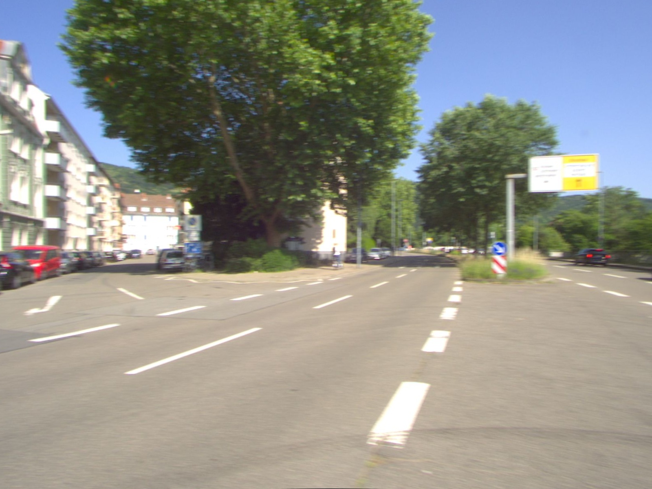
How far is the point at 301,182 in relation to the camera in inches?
860

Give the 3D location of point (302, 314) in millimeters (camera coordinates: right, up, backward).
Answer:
(-541, -1550, -9173)

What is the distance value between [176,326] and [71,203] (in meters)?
45.0

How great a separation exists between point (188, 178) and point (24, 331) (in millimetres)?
23369

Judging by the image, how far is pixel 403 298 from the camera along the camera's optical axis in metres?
12.2

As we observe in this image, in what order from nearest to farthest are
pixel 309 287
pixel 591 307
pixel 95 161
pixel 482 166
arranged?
1. pixel 591 307
2. pixel 309 287
3. pixel 482 166
4. pixel 95 161

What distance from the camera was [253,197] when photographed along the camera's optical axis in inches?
1043

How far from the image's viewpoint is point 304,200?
955 inches

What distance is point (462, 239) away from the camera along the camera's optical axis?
2160 inches

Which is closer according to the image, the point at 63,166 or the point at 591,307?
the point at 591,307

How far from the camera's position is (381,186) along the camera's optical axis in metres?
31.7

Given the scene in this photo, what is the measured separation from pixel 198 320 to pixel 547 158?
25947 mm

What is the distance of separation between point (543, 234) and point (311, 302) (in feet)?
239

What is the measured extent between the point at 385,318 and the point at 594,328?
4.05 metres

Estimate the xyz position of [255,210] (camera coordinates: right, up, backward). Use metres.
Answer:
(-4.62, 2.15, -26.37)

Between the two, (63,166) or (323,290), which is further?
(63,166)

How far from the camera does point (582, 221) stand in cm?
5418

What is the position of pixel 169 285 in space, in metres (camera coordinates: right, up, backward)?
(-6.76, -1.70, -17.34)

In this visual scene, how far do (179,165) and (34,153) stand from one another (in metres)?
14.9

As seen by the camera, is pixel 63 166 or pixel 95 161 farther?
pixel 95 161

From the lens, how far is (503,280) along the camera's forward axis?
56.2 ft

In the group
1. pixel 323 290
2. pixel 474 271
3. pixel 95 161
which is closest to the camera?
pixel 323 290

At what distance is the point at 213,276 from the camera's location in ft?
73.1
